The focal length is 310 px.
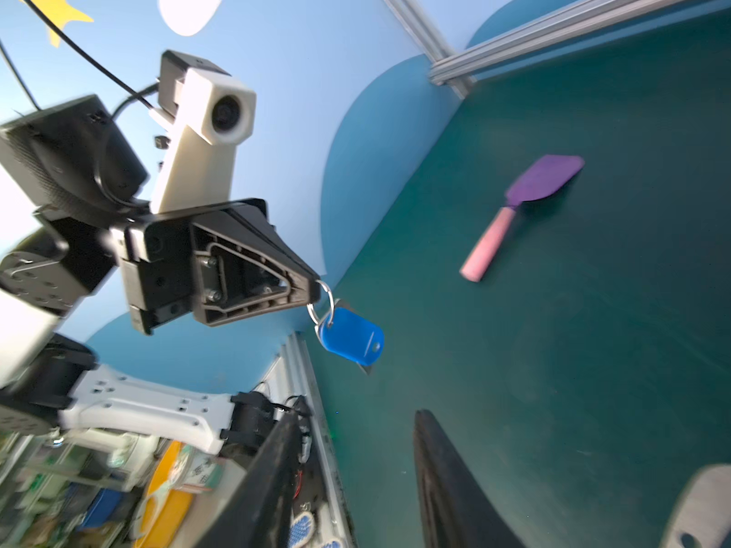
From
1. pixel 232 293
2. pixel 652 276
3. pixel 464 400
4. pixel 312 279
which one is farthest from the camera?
pixel 464 400

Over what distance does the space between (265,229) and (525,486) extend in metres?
0.300

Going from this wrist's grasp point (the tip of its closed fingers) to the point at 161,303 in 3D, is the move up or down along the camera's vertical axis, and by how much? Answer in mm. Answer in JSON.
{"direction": "up", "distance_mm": 28}

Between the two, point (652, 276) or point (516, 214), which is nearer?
point (652, 276)

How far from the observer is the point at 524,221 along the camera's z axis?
1.372 ft

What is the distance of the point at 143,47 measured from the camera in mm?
514

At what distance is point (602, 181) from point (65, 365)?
0.660 metres

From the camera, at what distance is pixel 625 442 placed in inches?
9.95

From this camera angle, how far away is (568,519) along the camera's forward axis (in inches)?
10.16

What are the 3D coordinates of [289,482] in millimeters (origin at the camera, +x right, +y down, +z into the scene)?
(-21, 53, 88)

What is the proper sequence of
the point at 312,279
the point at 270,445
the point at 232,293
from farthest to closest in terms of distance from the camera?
1. the point at 232,293
2. the point at 312,279
3. the point at 270,445

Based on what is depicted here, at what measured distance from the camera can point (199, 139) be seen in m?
0.158

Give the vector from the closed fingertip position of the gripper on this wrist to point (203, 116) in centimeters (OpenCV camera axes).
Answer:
(-7.6, -11.7, 4.7)

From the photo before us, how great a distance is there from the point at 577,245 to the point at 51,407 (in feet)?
2.007

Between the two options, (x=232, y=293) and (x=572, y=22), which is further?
(x=572, y=22)

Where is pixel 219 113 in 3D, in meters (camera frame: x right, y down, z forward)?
(-0.077, -0.080, 0.154)

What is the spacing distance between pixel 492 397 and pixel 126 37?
78.0 cm

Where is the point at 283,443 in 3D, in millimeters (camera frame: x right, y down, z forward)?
(-21, 40, 80)

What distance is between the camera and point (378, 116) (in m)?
0.692

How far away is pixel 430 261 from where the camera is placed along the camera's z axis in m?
0.527

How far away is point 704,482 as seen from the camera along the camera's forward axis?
8.57 inches

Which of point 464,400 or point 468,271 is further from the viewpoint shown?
point 468,271

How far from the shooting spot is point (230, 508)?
2.49 inches

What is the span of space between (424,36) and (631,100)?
0.453 meters

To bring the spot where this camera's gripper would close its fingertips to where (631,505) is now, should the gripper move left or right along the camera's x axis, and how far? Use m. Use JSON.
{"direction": "right", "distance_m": 0.192}

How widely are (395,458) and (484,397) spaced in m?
0.137

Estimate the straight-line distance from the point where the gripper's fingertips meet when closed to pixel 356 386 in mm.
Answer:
438
